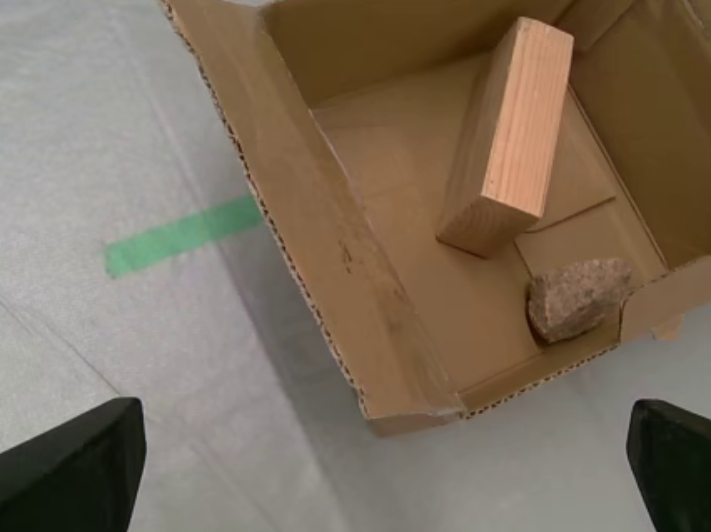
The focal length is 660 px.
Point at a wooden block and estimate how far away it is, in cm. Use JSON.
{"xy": [501, 170], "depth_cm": 34.7}
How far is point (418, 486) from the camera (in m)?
0.365
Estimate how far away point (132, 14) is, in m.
0.401
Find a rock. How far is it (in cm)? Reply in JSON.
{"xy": [571, 297], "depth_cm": 38.4}
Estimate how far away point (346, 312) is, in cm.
21.9
